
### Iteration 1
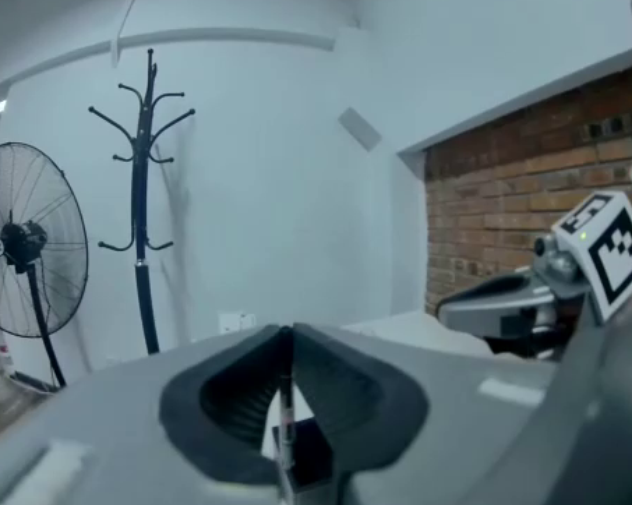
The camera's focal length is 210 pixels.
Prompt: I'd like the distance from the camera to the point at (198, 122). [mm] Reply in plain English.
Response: The distance from the camera to the point at (198, 122) comes out to 719mm.


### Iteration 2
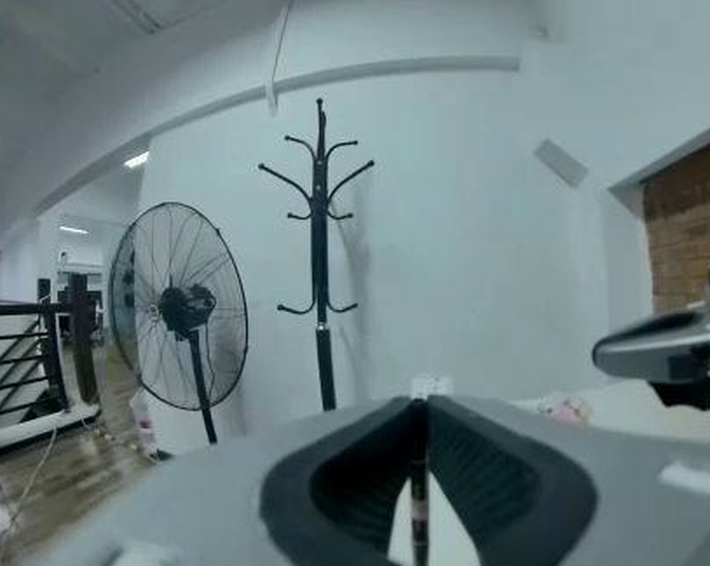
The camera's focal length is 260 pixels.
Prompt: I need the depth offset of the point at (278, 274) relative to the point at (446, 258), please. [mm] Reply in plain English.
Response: The depth gap between the point at (446, 258) and the farther point at (278, 274) is 184mm.

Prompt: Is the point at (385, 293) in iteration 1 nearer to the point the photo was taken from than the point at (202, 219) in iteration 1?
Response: nope

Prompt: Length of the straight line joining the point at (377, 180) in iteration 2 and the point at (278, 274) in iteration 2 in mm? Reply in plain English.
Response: Between the point at (377, 180) in iteration 2 and the point at (278, 274) in iteration 2, the distance is 569mm.

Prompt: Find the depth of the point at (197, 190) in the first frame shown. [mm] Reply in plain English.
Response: The range from the camera to the point at (197, 190) in the first frame shown is 763mm.

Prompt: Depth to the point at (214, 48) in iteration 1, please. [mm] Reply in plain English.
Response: In camera coordinates, the point at (214, 48) in iteration 1 has a depth of 672mm.

